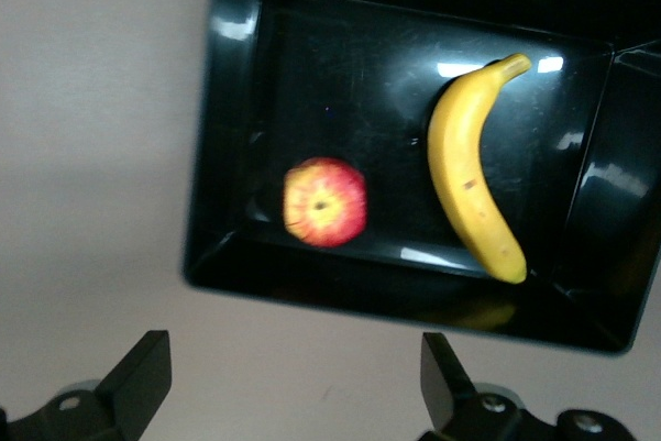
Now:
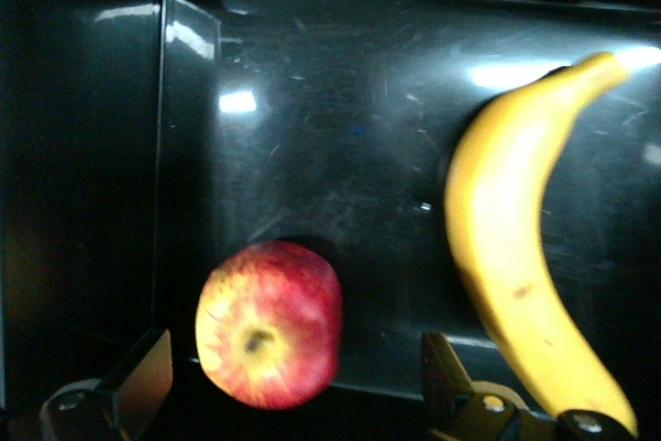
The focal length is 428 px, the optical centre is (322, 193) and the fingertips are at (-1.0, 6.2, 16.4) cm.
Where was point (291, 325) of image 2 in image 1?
[343, 195]
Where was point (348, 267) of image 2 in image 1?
[365, 178]
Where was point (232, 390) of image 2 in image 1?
[306, 233]
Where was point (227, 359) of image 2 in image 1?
[304, 214]
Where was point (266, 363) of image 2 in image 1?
[327, 218]
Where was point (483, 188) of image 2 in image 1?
[450, 125]
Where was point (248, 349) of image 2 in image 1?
[317, 209]
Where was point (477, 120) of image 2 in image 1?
[448, 89]
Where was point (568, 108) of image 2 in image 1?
[498, 84]
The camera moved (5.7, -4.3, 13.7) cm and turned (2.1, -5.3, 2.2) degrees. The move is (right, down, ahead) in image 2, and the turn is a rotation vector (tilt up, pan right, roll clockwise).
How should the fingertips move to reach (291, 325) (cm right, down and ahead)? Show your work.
Same point in image 1: (343, 195)
Lens distortion: small
With the camera's turn undone = (343, 195) rotated by (-2.1, 5.3, -2.2) degrees = (383, 209)
Shift in y = 209 - 325 = -116 px
Pixels from centre = 209 - 193 = 16 px
Depth = (focal length * move down - pixels from centre * move ahead) / shift = (428 * (-4.3) - 16 * 13.7) / (-116) = (-1840.4 - 219.2) / (-116) = -2059.6 / (-116) = 17.8 cm
Right of the camera = (x - centre x) * depth / focal length = (291 - 322) * 17.8 / 428 = -1.3 cm
Down from the camera = (y - centre y) * depth / focal length = (325 - 193) * 17.8 / 428 = 5.5 cm
From the fingertips = (right, down, depth) - fingertips = (-1.3, 5.5, 17.8) - (-1.0, 6.2, 16.4) = (-0.3, -0.7, 1.4) cm
If I closed now, would that point be between the fingertips? maybe
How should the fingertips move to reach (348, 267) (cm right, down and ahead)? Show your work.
Same point in image 1: (365, 178)
Lens distortion: small
With the camera's turn undone = (365, 178) rotated by (-2.1, 5.3, -2.2) degrees = (405, 191)
Shift in y = 191 - 267 = -76 px
Pixels from centre = 191 - 193 = -2 px
Depth = (focal length * move down - pixels from centre * move ahead) / shift = (428 * (-4.3) - (-2) * 13.7) / (-76) = (-1840.4 - (-27.4)) / (-76) = -1813 / (-76) = 23.9 cm
Right of the camera = (x - centre x) * depth / focal length = (348 - 322) * 23.9 / 428 = 1.5 cm
Down from the camera = (y - centre y) * depth / focal length = (267 - 193) * 23.9 / 428 = 4.1 cm
From the fingertips = (right, down, depth) - fingertips = (1.5, 4.1, 23.9) - (-1.0, 6.2, 16.4) = (2.5, -2.1, 7.5) cm
If I closed now, would that point be between the fingertips? no
